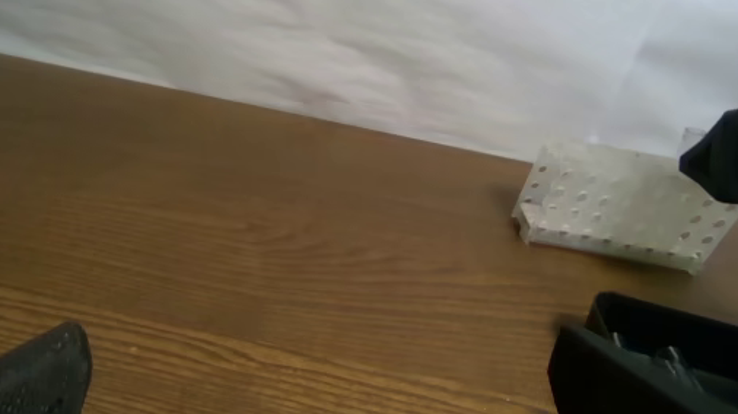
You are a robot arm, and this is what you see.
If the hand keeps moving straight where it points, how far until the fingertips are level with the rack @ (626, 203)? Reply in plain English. Still 33 cm.
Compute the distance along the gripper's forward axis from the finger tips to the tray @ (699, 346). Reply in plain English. The tray @ (699, 346) is 19 cm ahead.
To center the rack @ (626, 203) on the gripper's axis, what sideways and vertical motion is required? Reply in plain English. The alignment correction needed for the rack @ (626, 203) in the end effector's frame is 27 cm to the right and 14 cm down.
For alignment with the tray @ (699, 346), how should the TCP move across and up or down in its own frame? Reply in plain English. Go 26 cm to the right and 18 cm down.
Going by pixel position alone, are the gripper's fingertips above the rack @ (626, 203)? No.
